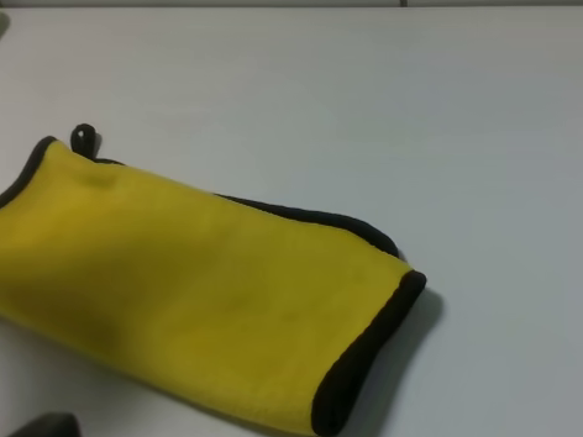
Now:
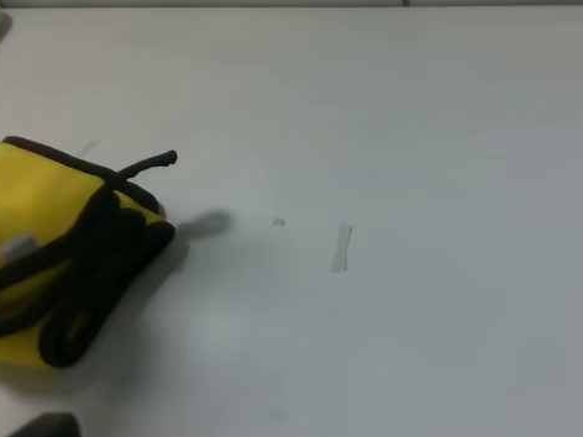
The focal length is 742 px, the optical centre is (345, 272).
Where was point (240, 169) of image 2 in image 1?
[238, 169]
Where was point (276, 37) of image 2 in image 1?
[274, 37]
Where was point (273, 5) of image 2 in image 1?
[272, 5]
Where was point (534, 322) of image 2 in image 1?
[533, 323]
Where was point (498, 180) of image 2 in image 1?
[497, 181]
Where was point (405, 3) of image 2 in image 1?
[403, 3]
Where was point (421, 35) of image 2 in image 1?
[420, 35]
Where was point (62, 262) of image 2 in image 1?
moved
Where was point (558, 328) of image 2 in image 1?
[558, 329]
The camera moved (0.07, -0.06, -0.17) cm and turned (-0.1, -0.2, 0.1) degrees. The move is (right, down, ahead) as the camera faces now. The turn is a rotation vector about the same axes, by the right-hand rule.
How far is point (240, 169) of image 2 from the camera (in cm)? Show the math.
In image 1: (238, 169)
Lens distortion: small
Without the rotation = (238, 169) rotated by (0.1, 0.2, -0.1) degrees = (240, 168)
Disparity in y = 168 - 169 = -1 px, too small to triangulate
Depth: about 49.8 cm
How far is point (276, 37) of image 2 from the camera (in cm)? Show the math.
In image 1: (274, 37)
Lens distortion: small
Without the rotation = (274, 37) rotated by (0.1, 0.2, -0.1) degrees = (276, 36)
Disparity in y = 36 - 37 = -1 px, too small to triangulate
Depth: about 59.5 cm
